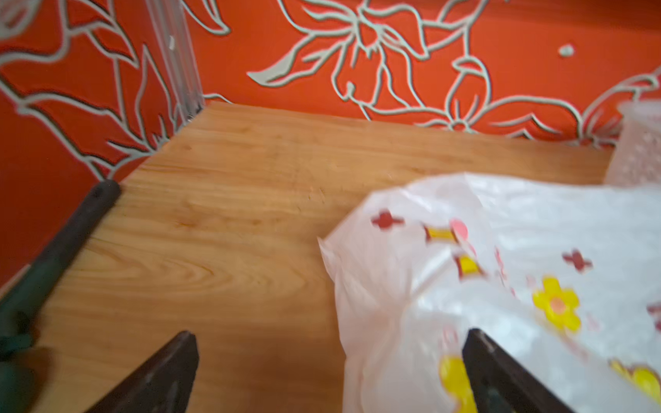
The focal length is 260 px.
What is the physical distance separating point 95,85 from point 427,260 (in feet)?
1.386

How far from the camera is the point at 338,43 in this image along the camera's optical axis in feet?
1.286

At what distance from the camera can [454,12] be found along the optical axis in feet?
1.196

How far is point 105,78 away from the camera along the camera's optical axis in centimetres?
32.7

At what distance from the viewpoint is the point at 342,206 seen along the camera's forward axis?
11.99 inches

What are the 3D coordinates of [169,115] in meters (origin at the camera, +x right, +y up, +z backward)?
(-0.272, 0.144, -0.431)

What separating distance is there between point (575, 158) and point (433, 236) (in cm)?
44.3

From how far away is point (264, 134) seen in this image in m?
0.409

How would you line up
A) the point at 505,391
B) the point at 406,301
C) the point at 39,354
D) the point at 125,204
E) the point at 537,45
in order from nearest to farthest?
the point at 505,391 → the point at 406,301 → the point at 39,354 → the point at 125,204 → the point at 537,45

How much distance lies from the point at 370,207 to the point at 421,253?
4.4cm

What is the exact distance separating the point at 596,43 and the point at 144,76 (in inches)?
26.53

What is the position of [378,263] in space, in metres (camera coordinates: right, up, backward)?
(0.027, -0.029, -0.146)

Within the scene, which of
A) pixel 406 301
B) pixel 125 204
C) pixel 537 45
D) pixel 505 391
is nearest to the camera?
pixel 505 391

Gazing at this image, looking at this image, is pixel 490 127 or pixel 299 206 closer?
pixel 299 206

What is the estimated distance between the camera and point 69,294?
0.699 ft

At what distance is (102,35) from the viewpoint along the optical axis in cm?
31.4

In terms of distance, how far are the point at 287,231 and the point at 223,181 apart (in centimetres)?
11.5

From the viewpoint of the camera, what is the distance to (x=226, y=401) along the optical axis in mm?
172

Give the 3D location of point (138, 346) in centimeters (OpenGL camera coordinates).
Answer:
(-13.8, -9.4, -19.0)

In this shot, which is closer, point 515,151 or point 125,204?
point 125,204

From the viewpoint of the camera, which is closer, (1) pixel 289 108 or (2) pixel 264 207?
(2) pixel 264 207

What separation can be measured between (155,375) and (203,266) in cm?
18.0

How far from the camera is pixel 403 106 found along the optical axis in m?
0.450
